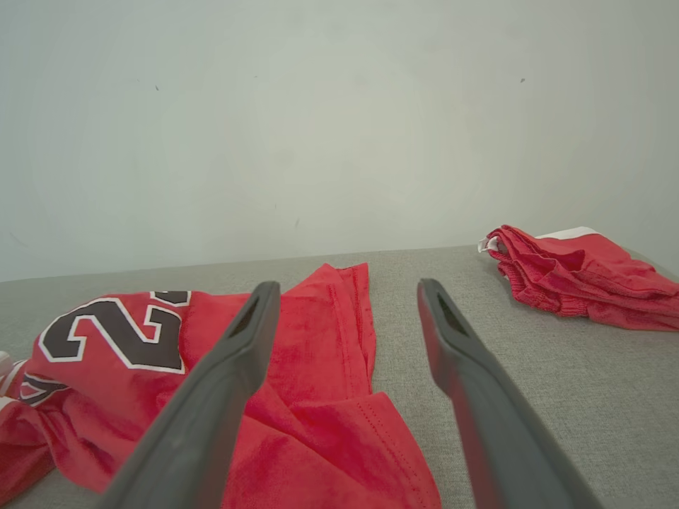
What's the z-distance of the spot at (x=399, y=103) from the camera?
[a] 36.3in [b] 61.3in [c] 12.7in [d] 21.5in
[d] 21.5in
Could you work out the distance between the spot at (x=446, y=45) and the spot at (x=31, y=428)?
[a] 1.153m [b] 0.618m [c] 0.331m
[b] 0.618m
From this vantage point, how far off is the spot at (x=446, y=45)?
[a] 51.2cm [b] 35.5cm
[a] 51.2cm
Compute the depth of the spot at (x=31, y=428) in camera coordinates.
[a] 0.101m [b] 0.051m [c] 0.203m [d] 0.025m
[c] 0.203m
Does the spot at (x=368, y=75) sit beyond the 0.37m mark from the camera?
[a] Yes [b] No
[a] Yes
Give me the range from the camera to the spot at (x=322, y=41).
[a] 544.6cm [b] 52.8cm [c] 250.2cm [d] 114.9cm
[b] 52.8cm
